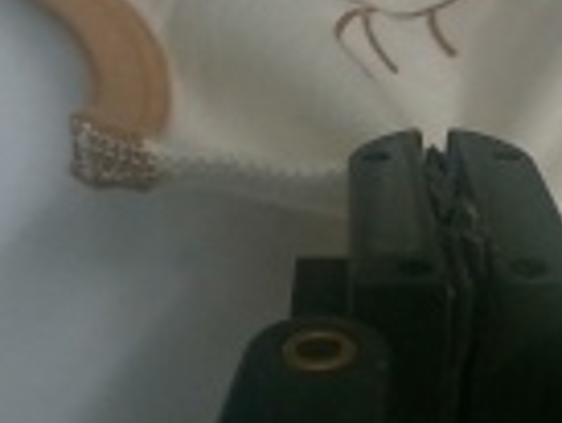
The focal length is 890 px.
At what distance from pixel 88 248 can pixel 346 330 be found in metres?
0.104

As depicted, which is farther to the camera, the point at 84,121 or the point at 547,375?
the point at 84,121

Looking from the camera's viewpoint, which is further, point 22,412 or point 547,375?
point 22,412

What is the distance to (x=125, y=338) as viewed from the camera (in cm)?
16.3

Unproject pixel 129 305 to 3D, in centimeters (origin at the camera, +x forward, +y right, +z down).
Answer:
(16.6, -2.7, 1.7)

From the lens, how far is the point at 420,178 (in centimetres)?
9.8

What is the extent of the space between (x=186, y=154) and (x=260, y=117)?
0.051 ft

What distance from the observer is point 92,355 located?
0.163m

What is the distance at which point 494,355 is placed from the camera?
7.8 cm

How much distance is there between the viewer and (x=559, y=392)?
7.4cm

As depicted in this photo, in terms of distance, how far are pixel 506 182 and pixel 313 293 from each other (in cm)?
2.5

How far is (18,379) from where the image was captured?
16.2 cm

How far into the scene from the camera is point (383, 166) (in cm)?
10.0

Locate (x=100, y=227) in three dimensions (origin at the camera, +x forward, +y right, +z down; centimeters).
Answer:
(17.2, -3.4, 0.3)

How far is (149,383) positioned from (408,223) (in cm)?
8.5

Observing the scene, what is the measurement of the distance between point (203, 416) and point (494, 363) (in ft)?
0.290

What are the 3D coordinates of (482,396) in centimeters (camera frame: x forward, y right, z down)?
(7.9, 1.8, 1.6)

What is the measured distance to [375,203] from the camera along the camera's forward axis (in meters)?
0.093

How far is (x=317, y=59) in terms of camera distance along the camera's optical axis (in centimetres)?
16.7
